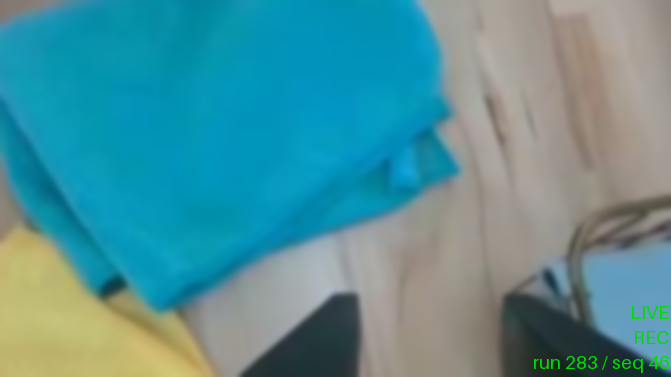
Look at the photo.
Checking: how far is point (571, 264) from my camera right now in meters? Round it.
Approximately 0.26 m
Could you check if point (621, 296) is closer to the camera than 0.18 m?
No
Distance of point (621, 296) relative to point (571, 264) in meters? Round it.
Approximately 0.04 m
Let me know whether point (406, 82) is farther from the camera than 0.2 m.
Yes
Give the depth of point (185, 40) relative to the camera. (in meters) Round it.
Approximately 0.34 m
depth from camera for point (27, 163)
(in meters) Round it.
Approximately 0.32 m
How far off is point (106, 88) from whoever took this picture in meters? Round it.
Approximately 0.32 m
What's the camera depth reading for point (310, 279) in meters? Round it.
Approximately 0.34 m
